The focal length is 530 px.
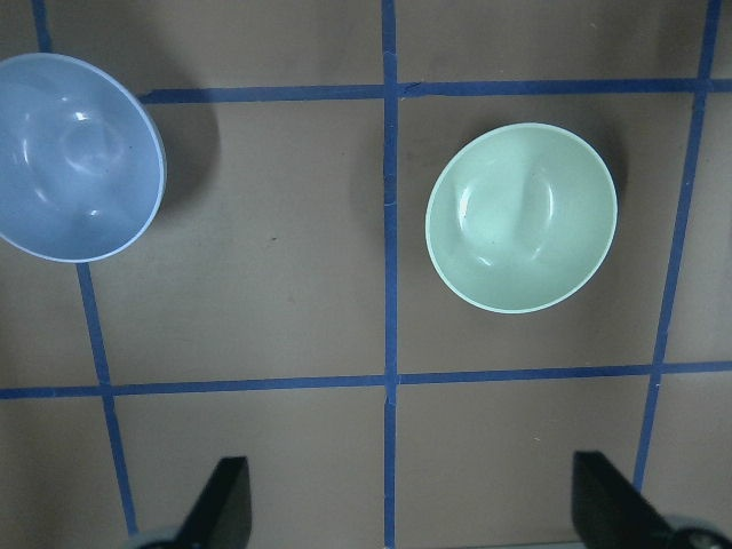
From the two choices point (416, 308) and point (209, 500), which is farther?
point (416, 308)

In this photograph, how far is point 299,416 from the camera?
0.48 m

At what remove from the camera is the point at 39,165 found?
38.8 centimetres

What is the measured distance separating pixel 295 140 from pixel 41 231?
7.61 inches

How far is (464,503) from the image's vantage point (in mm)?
514

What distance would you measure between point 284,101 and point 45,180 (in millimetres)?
186

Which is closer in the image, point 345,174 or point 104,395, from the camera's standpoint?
point 345,174

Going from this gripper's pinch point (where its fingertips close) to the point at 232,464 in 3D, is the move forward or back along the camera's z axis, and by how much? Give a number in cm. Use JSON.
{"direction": "back", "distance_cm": 1.8}

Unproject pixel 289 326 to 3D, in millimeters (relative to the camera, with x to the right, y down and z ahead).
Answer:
(-66, 44, 449)

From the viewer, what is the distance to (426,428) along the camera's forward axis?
48.6 cm

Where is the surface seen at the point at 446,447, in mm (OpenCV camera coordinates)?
(73, 161, 494)

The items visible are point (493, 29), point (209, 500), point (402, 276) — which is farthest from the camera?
point (402, 276)

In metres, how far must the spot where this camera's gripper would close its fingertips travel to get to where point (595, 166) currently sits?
0.29

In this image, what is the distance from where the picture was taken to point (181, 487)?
0.49m

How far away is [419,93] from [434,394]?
0.26 meters

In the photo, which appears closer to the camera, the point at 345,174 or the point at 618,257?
the point at 345,174

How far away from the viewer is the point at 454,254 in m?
0.41

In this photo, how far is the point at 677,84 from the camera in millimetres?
401

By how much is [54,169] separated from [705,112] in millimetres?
494

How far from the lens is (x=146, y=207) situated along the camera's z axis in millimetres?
381

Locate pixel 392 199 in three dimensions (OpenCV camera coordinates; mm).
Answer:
(19, -59, 420)

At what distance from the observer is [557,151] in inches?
14.91

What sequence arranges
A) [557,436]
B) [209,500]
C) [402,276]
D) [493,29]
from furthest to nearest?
[557,436], [402,276], [493,29], [209,500]

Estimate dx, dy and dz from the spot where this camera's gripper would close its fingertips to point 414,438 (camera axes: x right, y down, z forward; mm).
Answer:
(31, 93, 329)

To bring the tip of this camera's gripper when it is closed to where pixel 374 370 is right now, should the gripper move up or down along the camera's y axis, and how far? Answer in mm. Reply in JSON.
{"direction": "down", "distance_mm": 26}

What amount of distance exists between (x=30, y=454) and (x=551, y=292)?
0.47 metres

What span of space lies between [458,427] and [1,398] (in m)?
0.40
